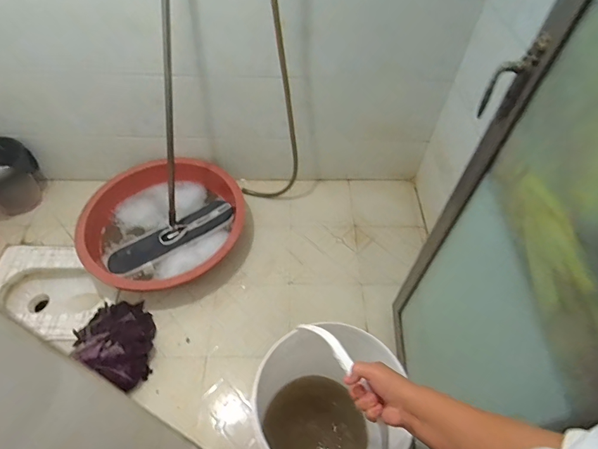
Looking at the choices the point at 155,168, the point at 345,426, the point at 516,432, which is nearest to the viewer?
the point at 516,432

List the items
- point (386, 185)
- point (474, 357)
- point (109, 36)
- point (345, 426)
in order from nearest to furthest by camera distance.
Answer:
point (345, 426)
point (474, 357)
point (109, 36)
point (386, 185)

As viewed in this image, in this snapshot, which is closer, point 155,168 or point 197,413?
point 197,413

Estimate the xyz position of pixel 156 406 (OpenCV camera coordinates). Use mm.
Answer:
(-477, 608, 1222)

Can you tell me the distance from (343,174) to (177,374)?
123.7 cm

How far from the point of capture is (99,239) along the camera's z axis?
1.561 meters

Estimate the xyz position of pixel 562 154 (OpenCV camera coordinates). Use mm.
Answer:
(388, -103, 538)

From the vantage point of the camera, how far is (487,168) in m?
0.821

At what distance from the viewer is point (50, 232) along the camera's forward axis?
1.676m

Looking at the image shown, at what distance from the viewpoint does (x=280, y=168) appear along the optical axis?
1800 mm

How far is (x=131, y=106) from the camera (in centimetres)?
152.0

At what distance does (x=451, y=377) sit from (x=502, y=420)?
0.883 m

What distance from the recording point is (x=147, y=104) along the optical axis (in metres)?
1.500

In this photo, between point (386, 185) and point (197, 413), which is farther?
point (386, 185)

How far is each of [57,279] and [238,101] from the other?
44.56 inches

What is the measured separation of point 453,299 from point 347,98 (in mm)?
1030

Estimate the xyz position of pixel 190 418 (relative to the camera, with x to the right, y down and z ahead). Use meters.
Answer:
(-0.360, 0.644, 1.218)

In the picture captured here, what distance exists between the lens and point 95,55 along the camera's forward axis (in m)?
1.369

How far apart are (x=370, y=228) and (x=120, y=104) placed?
1.225 meters

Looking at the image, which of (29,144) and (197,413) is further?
(29,144)

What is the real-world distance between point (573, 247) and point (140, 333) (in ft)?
4.230

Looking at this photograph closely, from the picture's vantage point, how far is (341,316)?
4.860 ft

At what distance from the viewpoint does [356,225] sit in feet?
5.807
